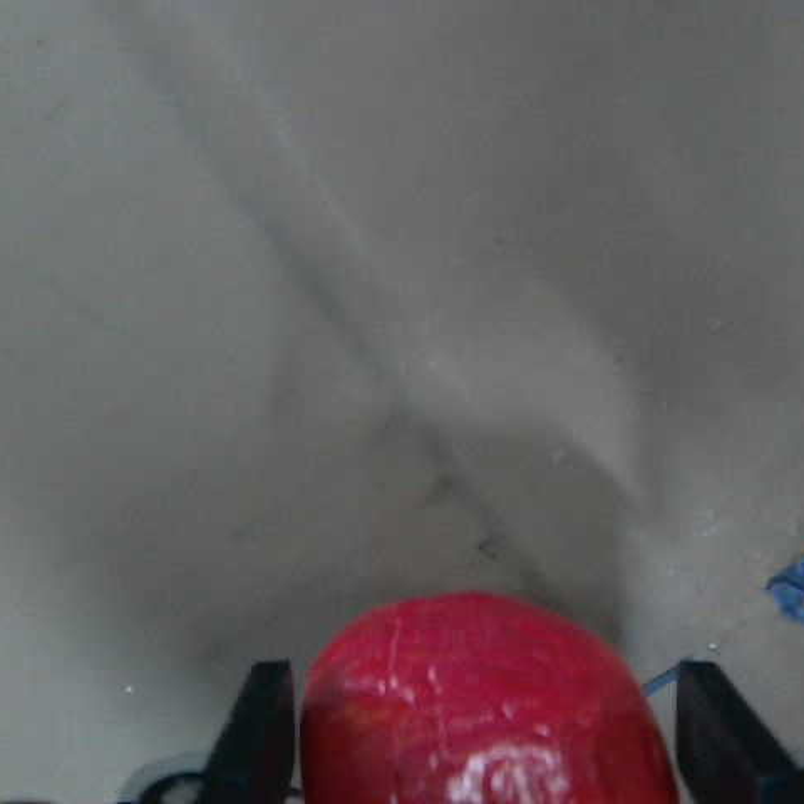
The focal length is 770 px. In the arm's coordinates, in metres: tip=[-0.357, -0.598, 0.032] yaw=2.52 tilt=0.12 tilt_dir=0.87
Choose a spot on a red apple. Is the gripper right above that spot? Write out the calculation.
Red apple: at (471, 695)
Going straight down, the gripper lands at: (489, 683)
Error right in the image ≈ -0.004 m
Error up in the image ≈ 0.004 m
Image right, in the arm's axes = (cos(yaw), sin(yaw)) = (cos(2.52), sin(2.52)) = (-0.813, 0.582)
Image up, in the arm's axes = (-sin(yaw), cos(yaw)) = (-0.582, -0.813)
Move = error right * image right + error up * image up = -0.004 * (-0.813, 0.582) + 0.004 * (-0.582, -0.813) = (0.001, -0.006) m
Target = tip + move = (-0.357, -0.598) + (0.001, -0.006) = (-0.356, -0.604) m
Distance to move = sqrt(0.001^2 + (-0.006)^2) = 0.006 m
Lined up (within 0.02 m)? 0.006 < 0.02, so yes
